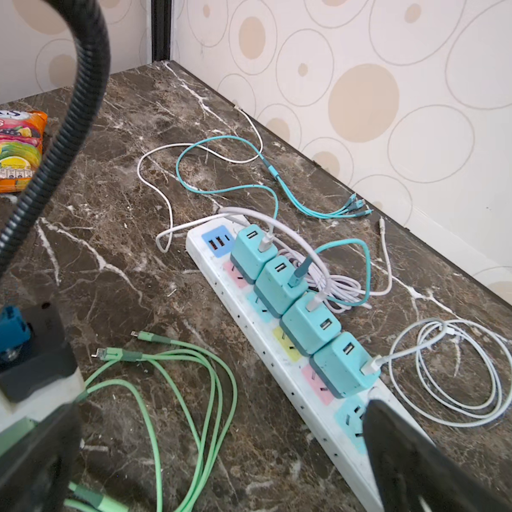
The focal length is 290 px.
[request] Say someone nudges the plug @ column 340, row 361 straight toward the middle of the picture. Would it slide right or left?
[reply] left
[request] Were the plug moved across to the gripper's other side, would it appear right of the gripper in the image?
[reply] no
